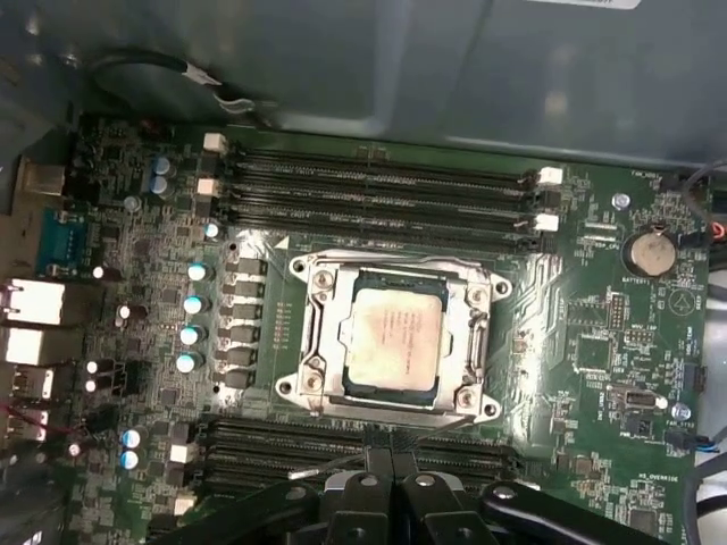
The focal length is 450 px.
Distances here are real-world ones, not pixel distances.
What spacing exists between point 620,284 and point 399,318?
10.7cm

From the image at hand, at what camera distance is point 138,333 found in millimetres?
211

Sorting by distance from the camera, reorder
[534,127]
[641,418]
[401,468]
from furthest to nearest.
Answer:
[641,418]
[534,127]
[401,468]

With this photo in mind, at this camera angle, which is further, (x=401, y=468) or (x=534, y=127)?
(x=534, y=127)

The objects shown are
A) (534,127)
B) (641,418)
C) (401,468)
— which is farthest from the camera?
(641,418)

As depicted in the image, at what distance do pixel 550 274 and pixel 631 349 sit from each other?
0.169 feet

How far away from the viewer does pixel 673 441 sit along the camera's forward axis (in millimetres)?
206

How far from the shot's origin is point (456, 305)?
203 mm

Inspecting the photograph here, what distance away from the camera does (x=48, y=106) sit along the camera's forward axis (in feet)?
0.533

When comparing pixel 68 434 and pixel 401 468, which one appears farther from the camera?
pixel 68 434

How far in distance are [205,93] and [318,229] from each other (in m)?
0.075

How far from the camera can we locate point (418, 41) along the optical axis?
0.135 m

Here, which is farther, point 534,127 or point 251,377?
point 251,377

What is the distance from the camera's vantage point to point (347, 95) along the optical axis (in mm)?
181

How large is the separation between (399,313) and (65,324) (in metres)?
0.142

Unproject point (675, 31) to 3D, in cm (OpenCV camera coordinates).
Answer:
(8.2, -6.5, 11.7)

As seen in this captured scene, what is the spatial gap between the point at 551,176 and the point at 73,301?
21.2 cm

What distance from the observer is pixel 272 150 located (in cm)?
21.1

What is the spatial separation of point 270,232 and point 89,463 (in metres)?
0.138

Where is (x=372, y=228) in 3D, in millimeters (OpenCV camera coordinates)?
(5, -23, 210)

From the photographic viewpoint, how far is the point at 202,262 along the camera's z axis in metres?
0.212

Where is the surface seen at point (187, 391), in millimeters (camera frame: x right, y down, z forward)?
(-81, 52, 209)

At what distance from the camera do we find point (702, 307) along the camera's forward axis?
21.0 cm
